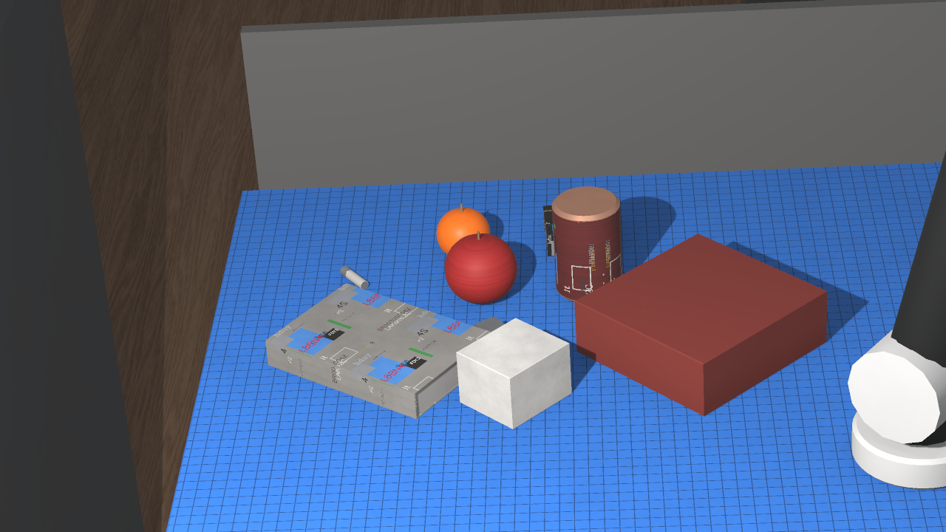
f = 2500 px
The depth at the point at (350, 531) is 2.40 meters.
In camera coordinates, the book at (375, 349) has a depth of 2.62 meters.
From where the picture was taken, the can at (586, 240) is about 2.69 meters away.
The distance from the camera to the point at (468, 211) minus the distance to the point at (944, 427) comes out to 0.42 meters.
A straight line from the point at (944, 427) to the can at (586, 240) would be 0.48 meters long.
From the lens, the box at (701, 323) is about 2.57 meters away.
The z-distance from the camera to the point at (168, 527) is 2.43 meters.
